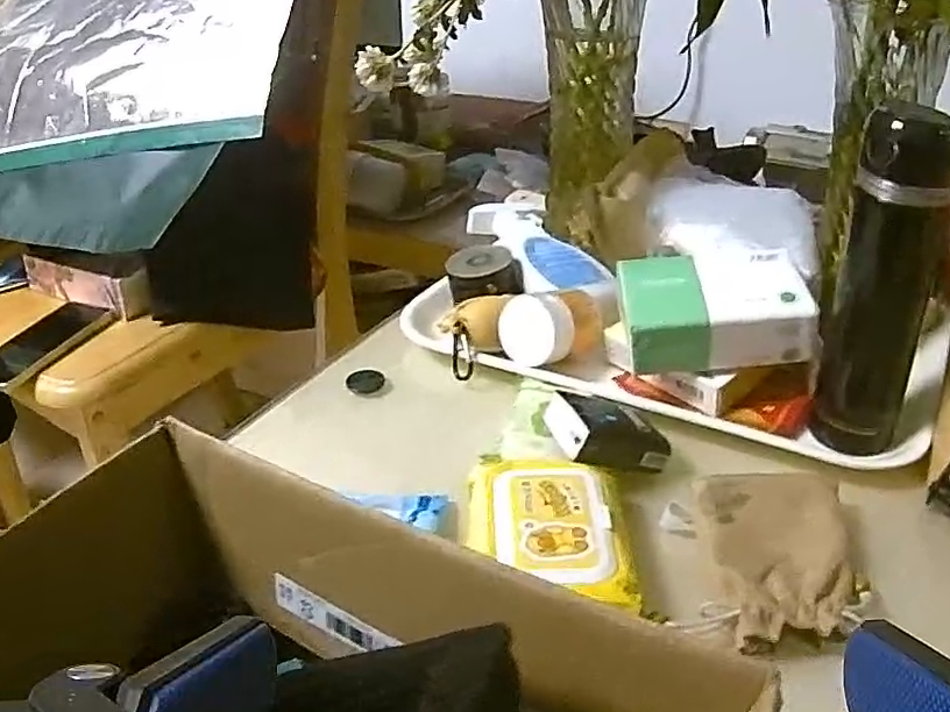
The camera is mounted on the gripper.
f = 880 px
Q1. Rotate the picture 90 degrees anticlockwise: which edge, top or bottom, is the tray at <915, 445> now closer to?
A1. top

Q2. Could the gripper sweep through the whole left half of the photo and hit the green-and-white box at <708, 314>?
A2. no

